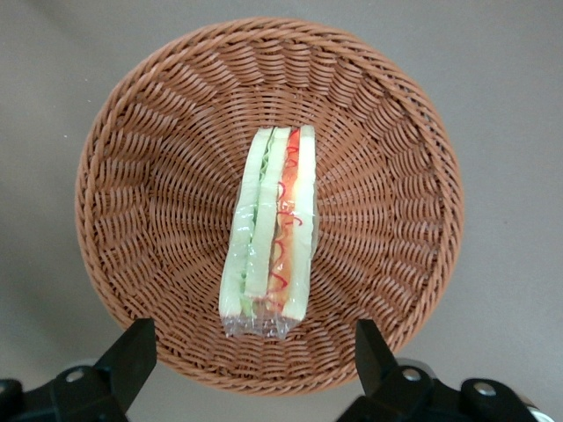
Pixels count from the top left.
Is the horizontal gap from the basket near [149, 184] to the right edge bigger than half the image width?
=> Yes
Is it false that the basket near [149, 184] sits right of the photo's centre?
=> Yes
